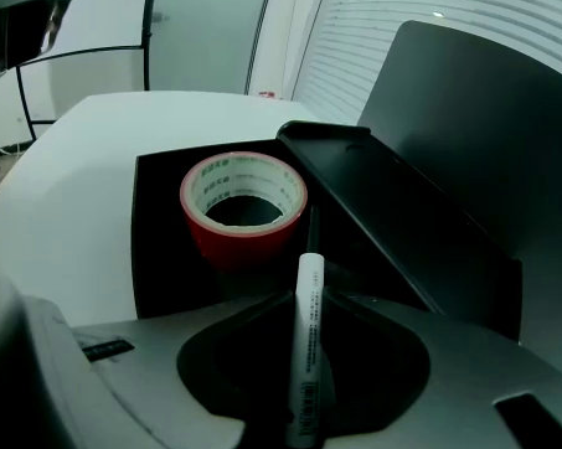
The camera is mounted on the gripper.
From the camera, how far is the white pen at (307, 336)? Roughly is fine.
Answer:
About 10cm from the camera.
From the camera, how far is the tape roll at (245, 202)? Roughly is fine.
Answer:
About 18cm from the camera.
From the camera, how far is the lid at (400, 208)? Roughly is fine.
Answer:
About 13cm from the camera.
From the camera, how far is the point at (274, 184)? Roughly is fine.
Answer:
About 17cm from the camera.
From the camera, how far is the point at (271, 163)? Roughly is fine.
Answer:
About 16cm from the camera.
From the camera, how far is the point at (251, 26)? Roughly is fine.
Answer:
About 86cm from the camera.
